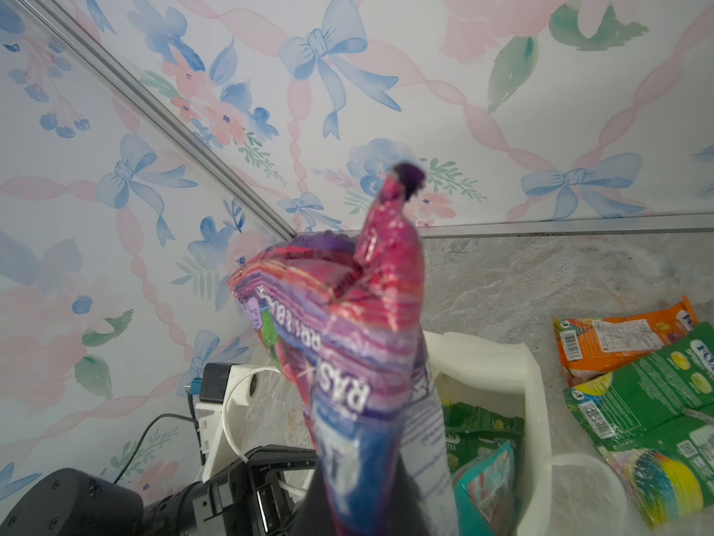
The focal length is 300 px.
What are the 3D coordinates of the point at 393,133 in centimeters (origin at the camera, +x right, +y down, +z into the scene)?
(5.9, -20.7, 49.4)

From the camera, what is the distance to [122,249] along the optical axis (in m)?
0.581

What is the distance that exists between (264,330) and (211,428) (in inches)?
8.55

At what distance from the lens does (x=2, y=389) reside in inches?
17.89

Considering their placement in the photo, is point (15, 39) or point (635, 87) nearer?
point (635, 87)

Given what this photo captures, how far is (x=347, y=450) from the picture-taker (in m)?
0.061

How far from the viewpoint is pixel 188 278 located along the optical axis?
686mm

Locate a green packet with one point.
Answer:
[694, 418]

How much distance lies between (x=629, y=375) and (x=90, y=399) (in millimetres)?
821

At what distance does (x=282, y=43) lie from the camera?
1.407 feet

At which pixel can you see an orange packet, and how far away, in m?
(619,338), 0.369 m

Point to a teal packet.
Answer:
[490, 483]

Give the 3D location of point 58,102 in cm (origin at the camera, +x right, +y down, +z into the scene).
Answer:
(-50.5, -26.4, 50.8)

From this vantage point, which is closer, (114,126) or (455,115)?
(455,115)

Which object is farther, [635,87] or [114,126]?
[114,126]

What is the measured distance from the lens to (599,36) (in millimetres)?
311

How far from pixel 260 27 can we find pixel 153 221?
16.56 inches

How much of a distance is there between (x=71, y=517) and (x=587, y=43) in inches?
22.60

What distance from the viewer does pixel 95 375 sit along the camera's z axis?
54.7 centimetres

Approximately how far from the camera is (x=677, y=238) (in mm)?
415
